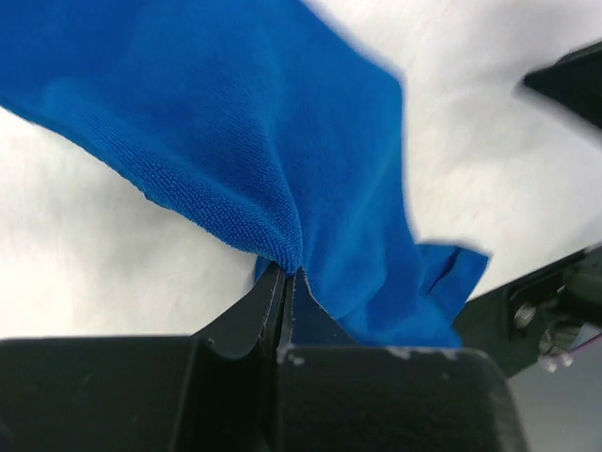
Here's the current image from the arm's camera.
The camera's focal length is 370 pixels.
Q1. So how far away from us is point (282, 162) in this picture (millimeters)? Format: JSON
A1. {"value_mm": 267}

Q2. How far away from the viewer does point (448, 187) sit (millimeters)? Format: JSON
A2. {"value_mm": 361}

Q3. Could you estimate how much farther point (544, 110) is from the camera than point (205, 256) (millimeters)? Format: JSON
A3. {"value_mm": 108}

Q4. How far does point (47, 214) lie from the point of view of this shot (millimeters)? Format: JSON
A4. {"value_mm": 236}

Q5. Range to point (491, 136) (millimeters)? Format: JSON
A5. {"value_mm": 369}

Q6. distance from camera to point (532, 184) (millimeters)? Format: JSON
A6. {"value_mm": 406}

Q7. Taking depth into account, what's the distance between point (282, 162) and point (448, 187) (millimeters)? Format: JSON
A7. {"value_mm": 184}

